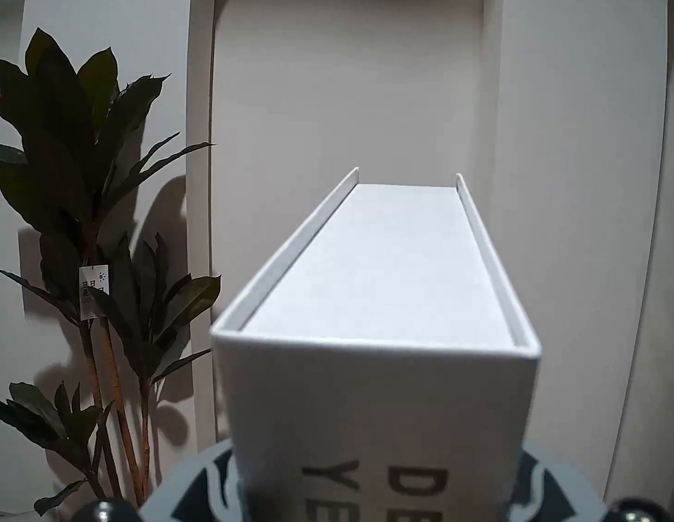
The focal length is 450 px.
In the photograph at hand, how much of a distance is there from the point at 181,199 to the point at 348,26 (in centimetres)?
69.0

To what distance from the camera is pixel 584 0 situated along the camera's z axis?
1.10 metres

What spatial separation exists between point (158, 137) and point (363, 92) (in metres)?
0.58

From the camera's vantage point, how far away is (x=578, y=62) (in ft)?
3.68

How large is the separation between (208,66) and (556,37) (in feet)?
3.14

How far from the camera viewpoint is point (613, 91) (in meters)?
1.13

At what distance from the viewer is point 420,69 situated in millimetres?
1318

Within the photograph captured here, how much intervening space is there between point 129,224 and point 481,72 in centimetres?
106.9

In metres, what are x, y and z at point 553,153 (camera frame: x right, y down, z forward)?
(0.573, -0.296, 1.152)

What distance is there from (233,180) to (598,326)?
1.16m

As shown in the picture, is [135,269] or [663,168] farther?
[663,168]

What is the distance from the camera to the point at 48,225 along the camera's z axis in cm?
99.6

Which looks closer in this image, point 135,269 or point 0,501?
point 135,269

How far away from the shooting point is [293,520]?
0.270 feet

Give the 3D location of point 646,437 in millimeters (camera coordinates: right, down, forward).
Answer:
(1136, 641, 1435)

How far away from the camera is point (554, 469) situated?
0.263ft

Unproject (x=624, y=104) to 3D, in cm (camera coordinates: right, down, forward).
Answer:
(77.6, -44.1, 113.0)

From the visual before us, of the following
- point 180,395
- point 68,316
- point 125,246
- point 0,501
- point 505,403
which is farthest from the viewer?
point 0,501

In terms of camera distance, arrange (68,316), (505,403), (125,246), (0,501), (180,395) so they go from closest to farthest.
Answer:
(505,403) → (68,316) → (125,246) → (180,395) → (0,501)

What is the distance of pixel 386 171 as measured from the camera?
4.453 feet

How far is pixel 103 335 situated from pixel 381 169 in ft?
2.89

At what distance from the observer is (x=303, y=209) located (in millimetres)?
1381
